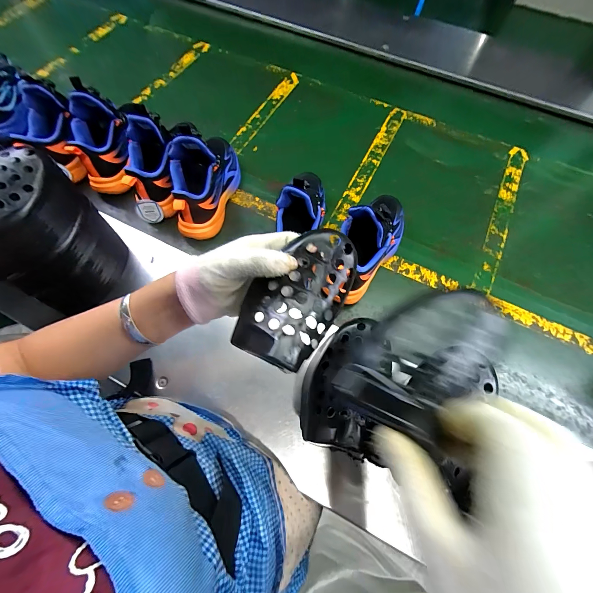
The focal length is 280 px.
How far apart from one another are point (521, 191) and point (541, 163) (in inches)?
4.42

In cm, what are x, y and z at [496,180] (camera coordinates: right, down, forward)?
(45.5, -26.4, 64.8)

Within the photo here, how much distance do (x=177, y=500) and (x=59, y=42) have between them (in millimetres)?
1570

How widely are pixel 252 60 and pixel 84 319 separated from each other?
2.819ft

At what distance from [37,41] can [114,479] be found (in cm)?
155.5

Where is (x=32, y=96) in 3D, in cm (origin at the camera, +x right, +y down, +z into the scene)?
(-50.3, -38.0, 54.1)

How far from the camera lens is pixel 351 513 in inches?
14.96

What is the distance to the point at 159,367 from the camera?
0.45 m

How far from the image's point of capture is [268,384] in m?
0.45

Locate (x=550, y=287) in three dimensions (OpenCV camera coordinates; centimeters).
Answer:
(49.6, -1.8, 55.4)

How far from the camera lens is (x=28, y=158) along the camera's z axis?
1.167ft

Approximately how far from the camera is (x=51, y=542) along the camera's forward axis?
0.517ft

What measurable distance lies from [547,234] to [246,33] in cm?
107.1

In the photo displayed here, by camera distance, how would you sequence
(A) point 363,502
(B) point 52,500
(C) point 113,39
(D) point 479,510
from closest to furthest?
(D) point 479,510
(B) point 52,500
(A) point 363,502
(C) point 113,39

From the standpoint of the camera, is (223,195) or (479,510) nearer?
(479,510)

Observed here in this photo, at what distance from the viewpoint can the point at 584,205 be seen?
631mm

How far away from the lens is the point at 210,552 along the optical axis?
0.21 meters

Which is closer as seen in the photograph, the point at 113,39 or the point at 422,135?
the point at 422,135

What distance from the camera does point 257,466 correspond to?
14.20 inches

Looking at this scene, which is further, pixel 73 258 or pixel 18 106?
pixel 18 106

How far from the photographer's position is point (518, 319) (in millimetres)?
516

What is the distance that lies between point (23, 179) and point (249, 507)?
1.559 ft

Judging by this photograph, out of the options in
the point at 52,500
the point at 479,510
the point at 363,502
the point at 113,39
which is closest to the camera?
the point at 479,510
